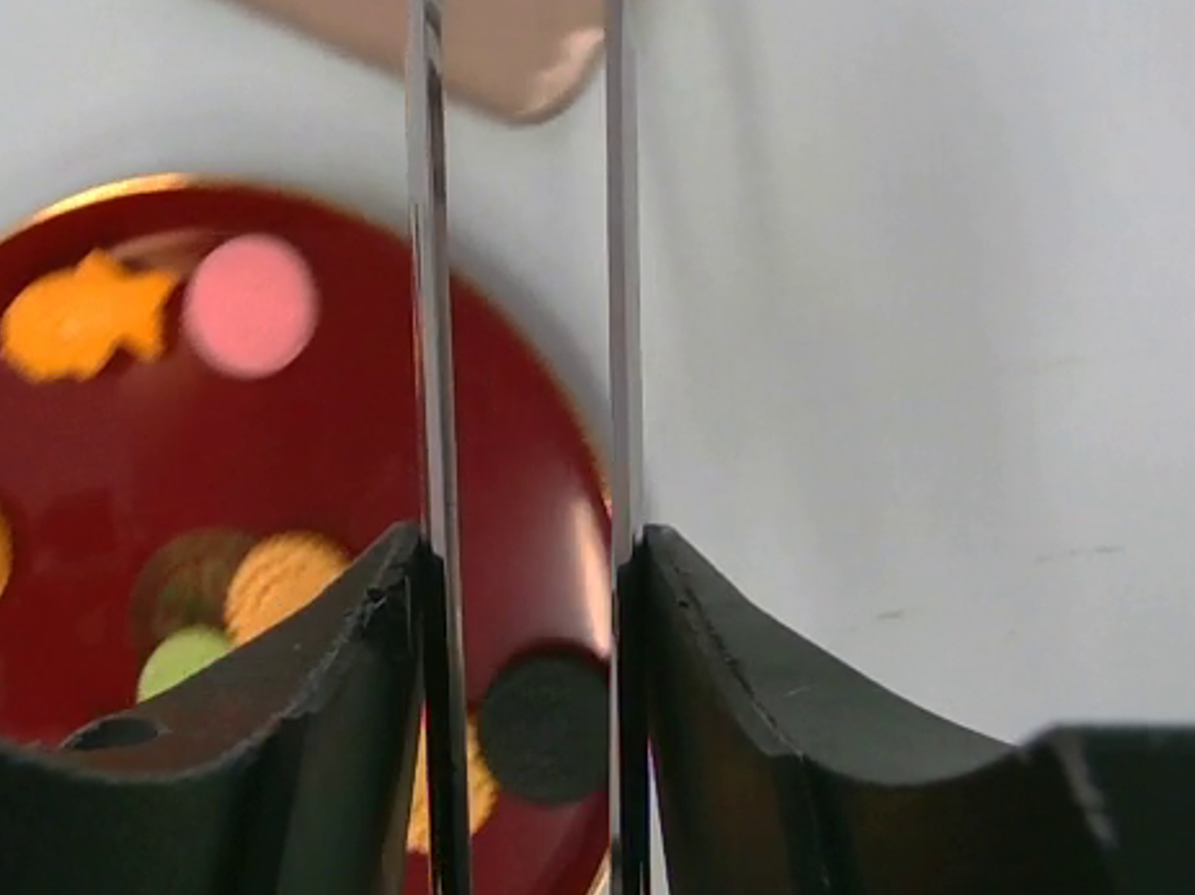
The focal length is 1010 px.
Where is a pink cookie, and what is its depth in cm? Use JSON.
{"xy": [251, 297], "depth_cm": 33.3}
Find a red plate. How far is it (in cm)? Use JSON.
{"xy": [125, 460], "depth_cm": 35.1}
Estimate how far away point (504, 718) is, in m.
0.306
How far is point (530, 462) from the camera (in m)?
0.321
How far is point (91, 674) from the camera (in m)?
0.355
